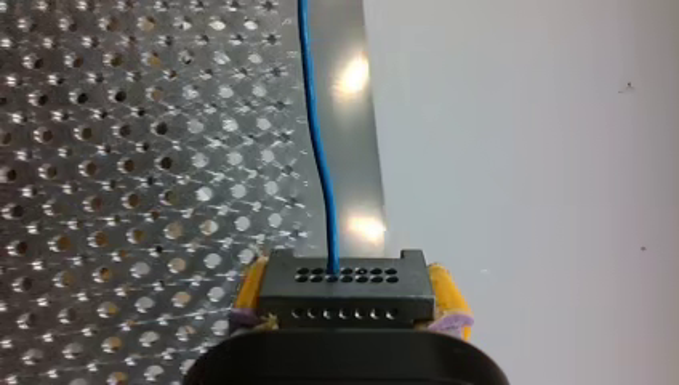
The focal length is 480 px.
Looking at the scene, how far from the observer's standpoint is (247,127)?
0.29 m

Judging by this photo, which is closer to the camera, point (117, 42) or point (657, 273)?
point (117, 42)

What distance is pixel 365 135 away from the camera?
0.31 meters

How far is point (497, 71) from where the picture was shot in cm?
34.1

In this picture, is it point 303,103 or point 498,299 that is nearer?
point 303,103

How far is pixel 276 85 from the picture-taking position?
0.974ft

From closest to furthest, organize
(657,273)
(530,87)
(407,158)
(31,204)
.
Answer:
(31,204)
(407,158)
(530,87)
(657,273)

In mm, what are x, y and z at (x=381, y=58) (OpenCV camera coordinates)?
(27, -97, 318)

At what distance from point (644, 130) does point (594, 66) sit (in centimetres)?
6.5

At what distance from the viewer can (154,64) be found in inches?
11.00

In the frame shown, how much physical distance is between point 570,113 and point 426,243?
148mm

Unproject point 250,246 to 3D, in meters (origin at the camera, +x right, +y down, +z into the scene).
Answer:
(-0.055, 0.024, 0.293)

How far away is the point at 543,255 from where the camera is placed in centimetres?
35.2

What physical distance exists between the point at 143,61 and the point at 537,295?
30.5 cm

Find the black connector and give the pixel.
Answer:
[345, 289]

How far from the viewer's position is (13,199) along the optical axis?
26.2cm

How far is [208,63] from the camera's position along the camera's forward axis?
0.29 metres

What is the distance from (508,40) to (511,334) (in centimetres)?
20.9
